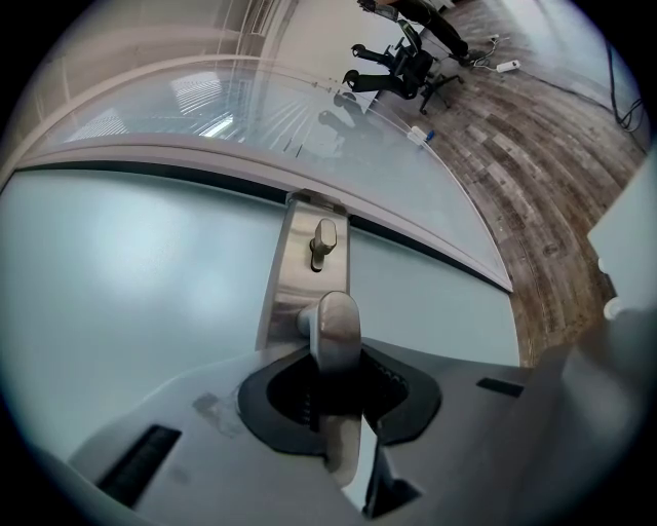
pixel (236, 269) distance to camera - 129 millimetres
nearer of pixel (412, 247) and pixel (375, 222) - pixel (375, 222)
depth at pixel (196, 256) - 116 millimetres
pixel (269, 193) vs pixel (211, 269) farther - pixel (269, 193)
